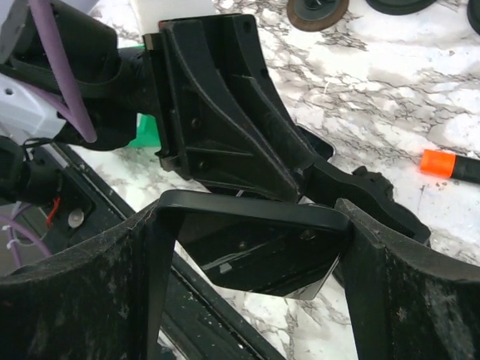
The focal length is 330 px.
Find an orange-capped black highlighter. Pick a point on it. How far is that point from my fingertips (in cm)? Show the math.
Where the fingertips would meet: at (255, 205), depth ≈ 14.9 cm
Orange-capped black highlighter: at (445, 165), depth ≈ 35.5 cm
Forward = object depth − fingertip depth = 35.5 − 14.9 = 20.6 cm
Right of the fingertips ≈ 20.1 cm
Down from the fingertips ≈ -1.7 cm
Straight-line distance = √(forward² + right² + down²) = √(20.6² + 20.1² + (-1.7)²) = 28.8 cm
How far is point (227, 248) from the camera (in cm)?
12.9
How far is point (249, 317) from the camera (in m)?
0.393
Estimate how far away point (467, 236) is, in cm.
34.4
